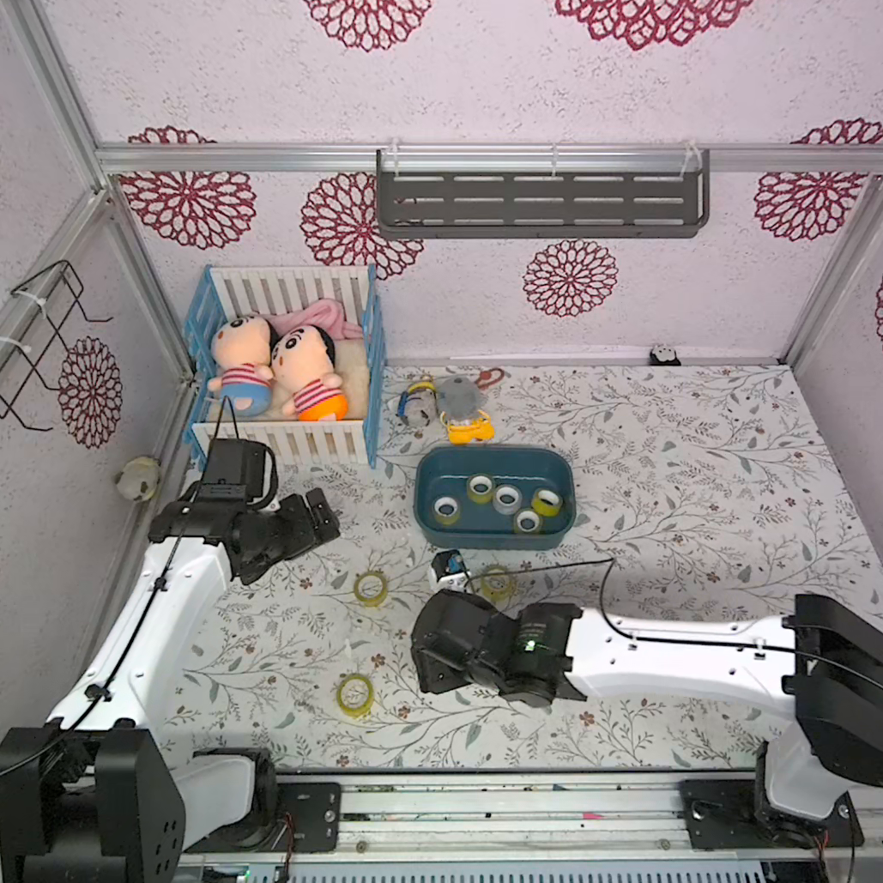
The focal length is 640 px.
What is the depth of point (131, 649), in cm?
46.8
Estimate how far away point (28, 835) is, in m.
0.403
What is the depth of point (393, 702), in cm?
84.4
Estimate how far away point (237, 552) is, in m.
0.599
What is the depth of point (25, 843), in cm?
40.6
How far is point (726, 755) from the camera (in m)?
0.802
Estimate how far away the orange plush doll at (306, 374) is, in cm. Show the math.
Actual size ≈ 15.7 cm
Edge pixels: (294, 327), (318, 421)
Size in pixels = √((318 − 294)² + (421 − 327)²) = 97 px
Distance = focal length × actual size ÷ size in pixels = 640 × 15.7 ÷ 97 = 103.6 cm
